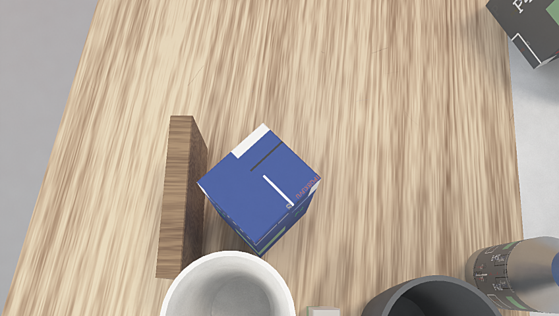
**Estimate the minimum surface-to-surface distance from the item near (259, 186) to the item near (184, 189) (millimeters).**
Roughly 14mm.

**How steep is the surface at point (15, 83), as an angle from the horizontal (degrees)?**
Roughly 90 degrees.

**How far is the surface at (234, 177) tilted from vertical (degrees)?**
Roughly 90 degrees.

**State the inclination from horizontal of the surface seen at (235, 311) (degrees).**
Roughly 0 degrees.

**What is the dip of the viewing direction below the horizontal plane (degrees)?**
Roughly 72 degrees.

